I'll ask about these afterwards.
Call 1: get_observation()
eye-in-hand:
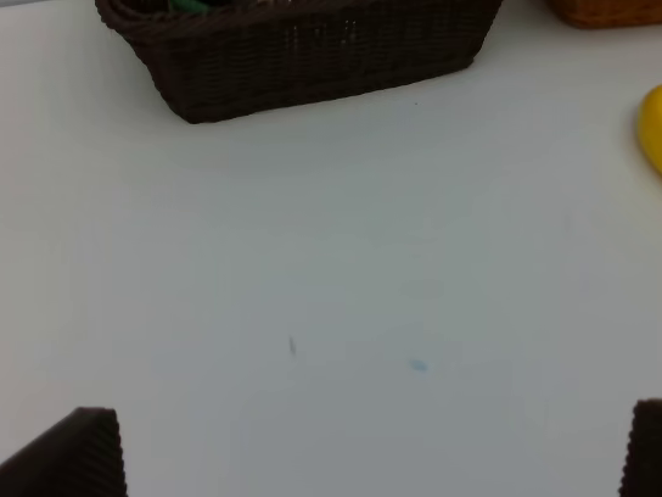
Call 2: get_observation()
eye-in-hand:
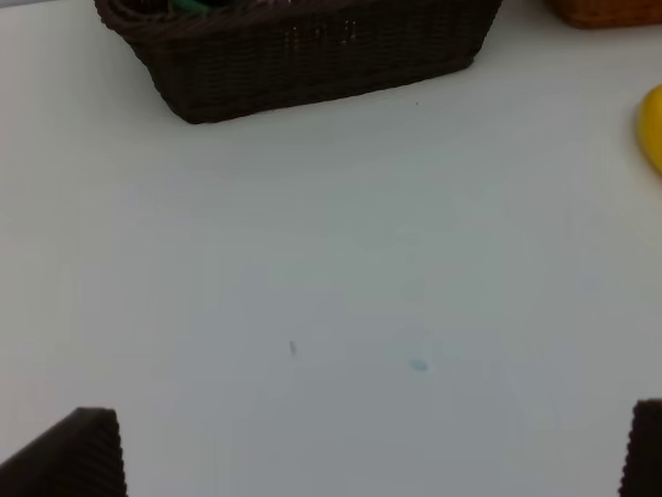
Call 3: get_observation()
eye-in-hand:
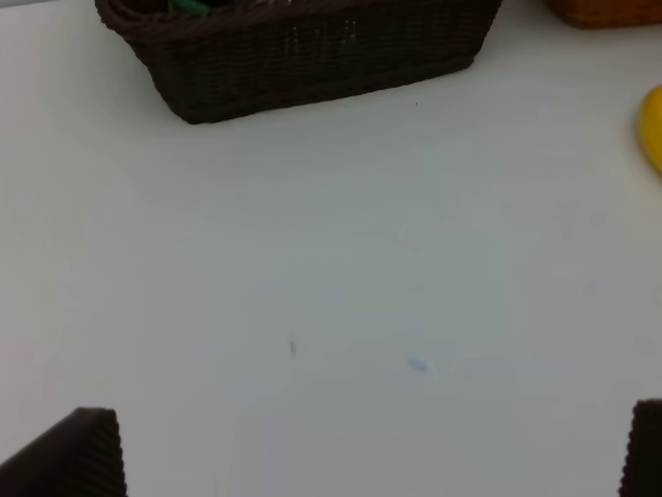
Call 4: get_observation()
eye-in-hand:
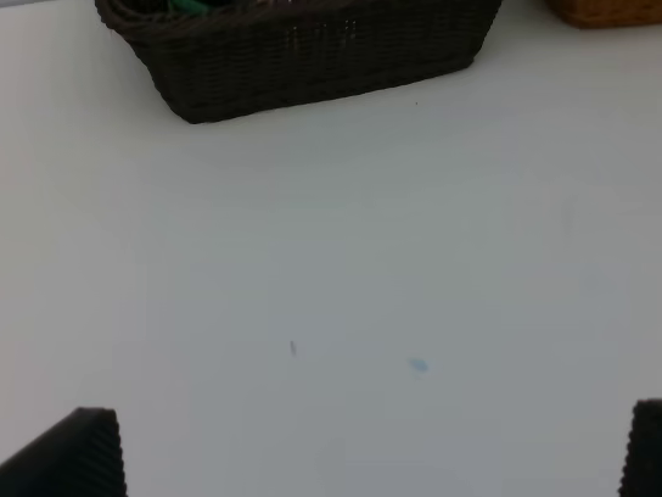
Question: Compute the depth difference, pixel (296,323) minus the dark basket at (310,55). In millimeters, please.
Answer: Around -70 millimeters

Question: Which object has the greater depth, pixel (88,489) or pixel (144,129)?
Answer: Pixel (144,129)

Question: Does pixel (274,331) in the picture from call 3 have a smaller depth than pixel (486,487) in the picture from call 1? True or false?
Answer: False

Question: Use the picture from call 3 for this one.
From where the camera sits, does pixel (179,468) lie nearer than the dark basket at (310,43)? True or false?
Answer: True

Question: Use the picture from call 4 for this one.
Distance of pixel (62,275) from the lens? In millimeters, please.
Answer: Around 417 millimeters

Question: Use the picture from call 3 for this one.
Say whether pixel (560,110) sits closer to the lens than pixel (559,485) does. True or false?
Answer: False

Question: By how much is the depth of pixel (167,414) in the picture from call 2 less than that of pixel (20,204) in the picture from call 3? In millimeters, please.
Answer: 89 millimeters

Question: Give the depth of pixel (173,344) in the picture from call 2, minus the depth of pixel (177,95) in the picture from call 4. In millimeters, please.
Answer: -81 millimeters

